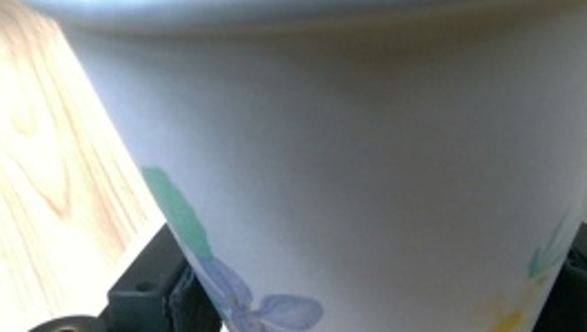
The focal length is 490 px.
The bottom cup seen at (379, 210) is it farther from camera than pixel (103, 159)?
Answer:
No
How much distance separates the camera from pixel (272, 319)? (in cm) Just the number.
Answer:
5.8
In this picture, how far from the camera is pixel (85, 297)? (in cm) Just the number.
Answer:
13.9
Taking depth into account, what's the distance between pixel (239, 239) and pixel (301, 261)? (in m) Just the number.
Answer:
0.007
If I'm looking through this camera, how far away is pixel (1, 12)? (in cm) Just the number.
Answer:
26.0
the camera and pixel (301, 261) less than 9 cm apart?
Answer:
Yes
